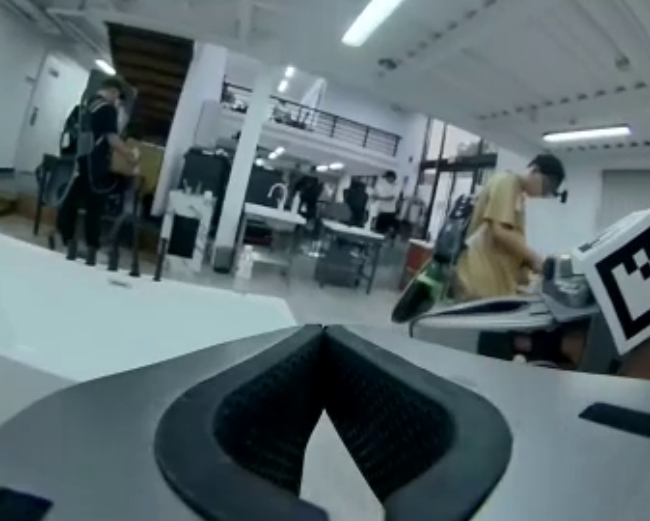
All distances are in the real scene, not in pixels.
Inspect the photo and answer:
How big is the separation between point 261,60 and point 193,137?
5.562 feet

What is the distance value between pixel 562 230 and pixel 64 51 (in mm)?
8947

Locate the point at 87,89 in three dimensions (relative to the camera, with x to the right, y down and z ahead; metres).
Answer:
(-2.862, -1.857, 2.447)

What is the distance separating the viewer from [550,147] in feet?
13.580

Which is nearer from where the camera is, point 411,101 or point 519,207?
point 519,207

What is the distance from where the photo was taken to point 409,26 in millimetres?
2099

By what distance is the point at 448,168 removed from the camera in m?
5.139

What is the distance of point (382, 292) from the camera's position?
13.184ft

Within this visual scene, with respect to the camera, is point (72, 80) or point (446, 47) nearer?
point (446, 47)

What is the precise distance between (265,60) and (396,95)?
1821mm

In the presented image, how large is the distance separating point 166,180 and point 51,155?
132.9cm

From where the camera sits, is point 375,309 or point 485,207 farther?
point 375,309

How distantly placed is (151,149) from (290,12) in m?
2.294

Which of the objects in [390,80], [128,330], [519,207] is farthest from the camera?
[390,80]

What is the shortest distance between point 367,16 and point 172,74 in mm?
3067

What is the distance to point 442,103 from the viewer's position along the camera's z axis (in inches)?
142.83

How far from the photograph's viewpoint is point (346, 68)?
3.121m

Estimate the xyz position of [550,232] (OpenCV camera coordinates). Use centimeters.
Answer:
(403.9, -29.7, 454.9)

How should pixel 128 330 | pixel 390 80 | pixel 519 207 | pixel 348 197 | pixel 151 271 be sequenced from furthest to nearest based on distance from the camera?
pixel 348 197 → pixel 390 80 → pixel 151 271 → pixel 519 207 → pixel 128 330

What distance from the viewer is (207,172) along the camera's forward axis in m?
3.195

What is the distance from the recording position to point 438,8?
176.6 centimetres

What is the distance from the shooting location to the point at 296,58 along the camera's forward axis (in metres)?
2.920

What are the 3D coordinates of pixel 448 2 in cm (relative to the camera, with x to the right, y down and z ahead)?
(105.5, -201.5, 166.4)
